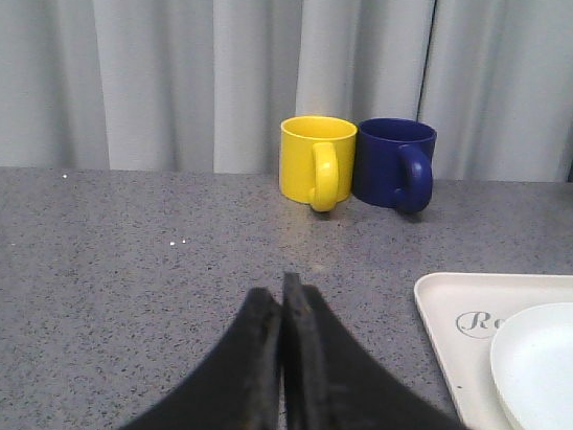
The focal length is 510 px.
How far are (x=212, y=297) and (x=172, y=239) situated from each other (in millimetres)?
111

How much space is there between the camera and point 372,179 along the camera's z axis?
58.6cm

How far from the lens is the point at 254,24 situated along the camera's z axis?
0.59m

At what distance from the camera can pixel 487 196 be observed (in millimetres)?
631

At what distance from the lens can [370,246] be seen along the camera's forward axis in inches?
20.22

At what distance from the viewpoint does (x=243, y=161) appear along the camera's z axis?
26.29 inches

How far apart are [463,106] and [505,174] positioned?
111 millimetres

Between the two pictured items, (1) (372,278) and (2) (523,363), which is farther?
(1) (372,278)

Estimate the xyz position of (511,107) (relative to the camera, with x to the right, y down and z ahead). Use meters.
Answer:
(0.275, -0.132, 0.632)

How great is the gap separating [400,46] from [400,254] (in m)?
0.25

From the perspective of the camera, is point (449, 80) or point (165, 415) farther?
point (449, 80)

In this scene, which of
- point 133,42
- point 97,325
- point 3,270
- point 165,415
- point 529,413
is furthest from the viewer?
point 133,42

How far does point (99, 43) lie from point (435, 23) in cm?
38.6

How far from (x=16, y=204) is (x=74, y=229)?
0.10 metres

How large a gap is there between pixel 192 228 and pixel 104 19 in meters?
0.27

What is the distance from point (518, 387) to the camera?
1.141 feet

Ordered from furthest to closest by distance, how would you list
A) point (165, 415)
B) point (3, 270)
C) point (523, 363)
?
point (3, 270), point (523, 363), point (165, 415)

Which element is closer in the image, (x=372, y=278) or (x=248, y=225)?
(x=372, y=278)

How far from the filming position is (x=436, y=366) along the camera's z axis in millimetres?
366

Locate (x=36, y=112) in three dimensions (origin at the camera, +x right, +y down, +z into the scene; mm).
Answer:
(-316, -130, 646)

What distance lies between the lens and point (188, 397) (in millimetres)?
72

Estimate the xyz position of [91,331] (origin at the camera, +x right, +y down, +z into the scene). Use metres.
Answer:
(-0.147, 0.087, 0.389)

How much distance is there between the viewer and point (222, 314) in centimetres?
41.0
